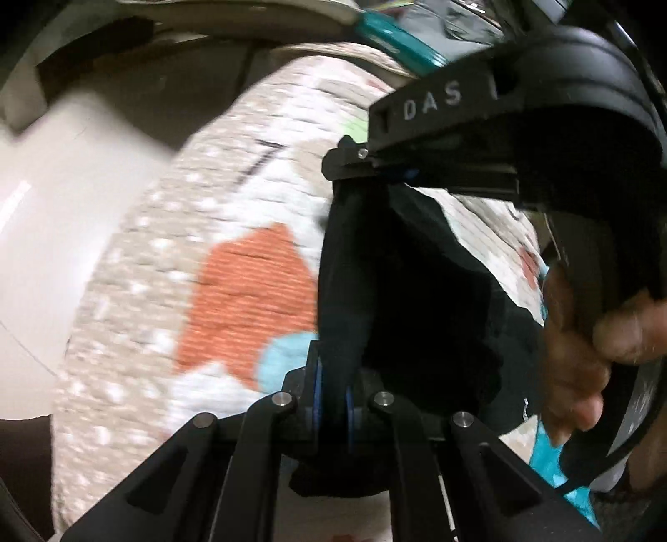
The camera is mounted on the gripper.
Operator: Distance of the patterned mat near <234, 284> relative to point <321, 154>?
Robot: Measured in 3D, the distance from point <321, 154> to the patterned mat near <234, 284> is 13.2 cm.
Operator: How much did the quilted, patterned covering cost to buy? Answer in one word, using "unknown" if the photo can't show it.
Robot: Unknown
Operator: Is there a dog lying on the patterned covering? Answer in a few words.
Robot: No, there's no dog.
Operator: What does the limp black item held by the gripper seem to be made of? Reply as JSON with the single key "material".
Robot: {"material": "fabric"}
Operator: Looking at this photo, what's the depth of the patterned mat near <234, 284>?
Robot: Along the camera's viewing axis, the patterned mat near <234, 284> is 13.4 cm out.
